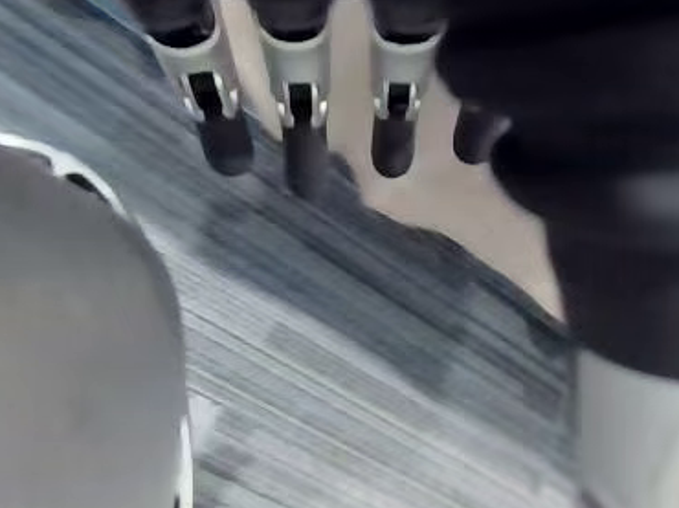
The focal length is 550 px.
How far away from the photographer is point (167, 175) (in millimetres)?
602

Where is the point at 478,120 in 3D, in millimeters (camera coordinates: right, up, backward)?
(34, 33, -137)

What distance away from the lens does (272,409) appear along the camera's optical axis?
0.598 meters

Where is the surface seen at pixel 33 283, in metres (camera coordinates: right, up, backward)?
(-0.069, -0.007, -0.129)

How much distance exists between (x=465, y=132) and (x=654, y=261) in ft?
0.293

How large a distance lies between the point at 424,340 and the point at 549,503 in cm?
28.2

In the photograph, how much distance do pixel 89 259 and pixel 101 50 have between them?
1.758ft

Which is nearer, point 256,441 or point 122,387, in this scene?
point 122,387

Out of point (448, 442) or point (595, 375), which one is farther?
point (448, 442)

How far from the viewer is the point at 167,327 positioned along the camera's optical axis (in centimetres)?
16.0

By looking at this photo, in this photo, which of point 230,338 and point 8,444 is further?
point 230,338

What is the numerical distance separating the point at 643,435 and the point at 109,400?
0.378 feet

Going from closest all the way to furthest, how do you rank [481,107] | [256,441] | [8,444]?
1. [481,107]
2. [8,444]
3. [256,441]

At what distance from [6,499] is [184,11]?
0.103 m

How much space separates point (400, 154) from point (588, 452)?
10.4 cm

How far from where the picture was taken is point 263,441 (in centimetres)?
58.8

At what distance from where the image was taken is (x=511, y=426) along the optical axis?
0.718 m

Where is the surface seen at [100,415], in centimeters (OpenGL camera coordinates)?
(-5.6, -3.8, -13.3)

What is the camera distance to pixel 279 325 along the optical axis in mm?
620

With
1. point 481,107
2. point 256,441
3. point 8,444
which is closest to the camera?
point 481,107

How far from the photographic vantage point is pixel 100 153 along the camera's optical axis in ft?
1.894

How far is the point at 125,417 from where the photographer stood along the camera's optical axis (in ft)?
0.451

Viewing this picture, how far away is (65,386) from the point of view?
12.8 cm
